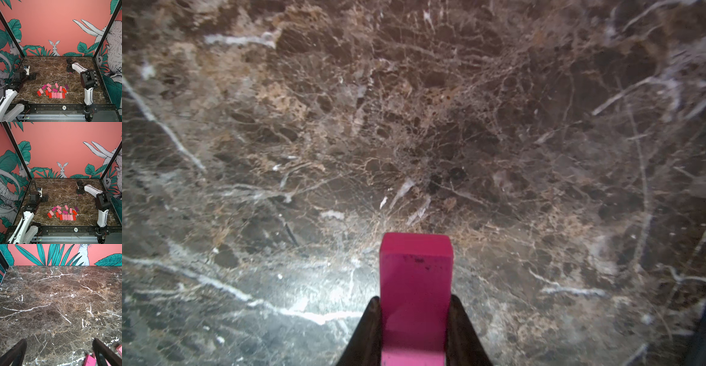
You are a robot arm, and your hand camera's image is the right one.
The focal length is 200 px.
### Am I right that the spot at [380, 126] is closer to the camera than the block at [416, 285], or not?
no

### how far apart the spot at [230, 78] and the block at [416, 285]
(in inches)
approx. 6.2 inches

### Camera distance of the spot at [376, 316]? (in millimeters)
approx. 80 millimeters

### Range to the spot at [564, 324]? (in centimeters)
approx. 15.5 centimeters

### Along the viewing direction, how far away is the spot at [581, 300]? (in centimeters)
approx. 15.3 centimeters

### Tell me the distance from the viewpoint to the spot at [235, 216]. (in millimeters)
approx. 139 millimeters

